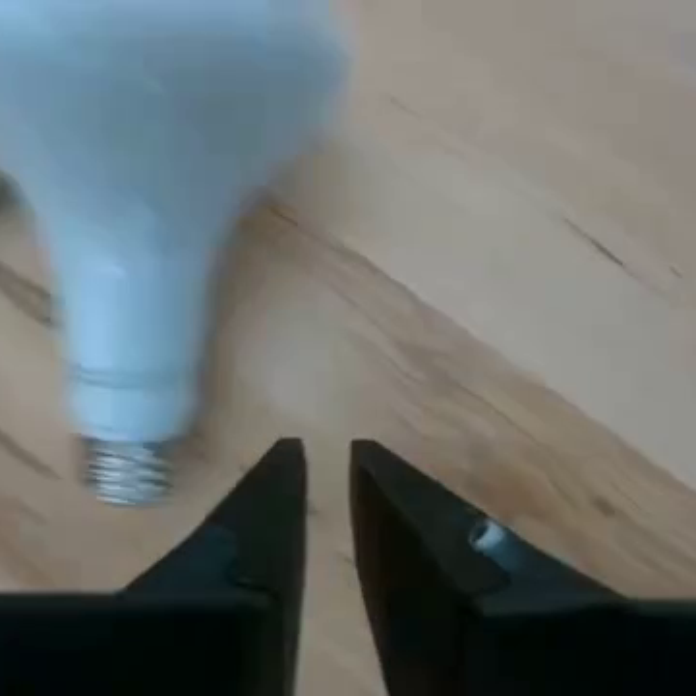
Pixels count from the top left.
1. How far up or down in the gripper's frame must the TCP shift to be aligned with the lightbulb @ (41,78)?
62 millimetres up
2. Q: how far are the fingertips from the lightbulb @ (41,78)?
82 millimetres
